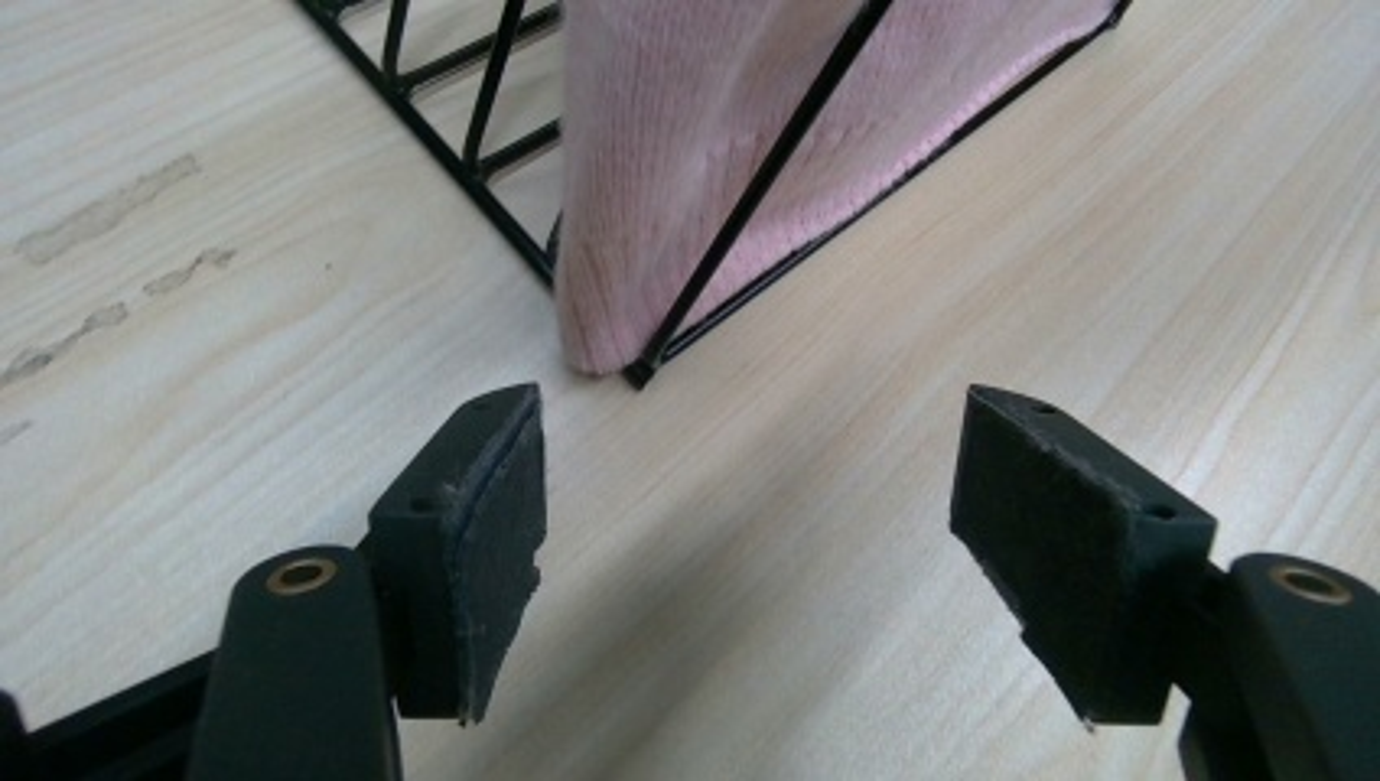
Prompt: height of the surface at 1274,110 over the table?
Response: 0 mm

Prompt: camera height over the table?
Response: 143 mm

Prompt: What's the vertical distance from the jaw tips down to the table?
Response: 37 mm

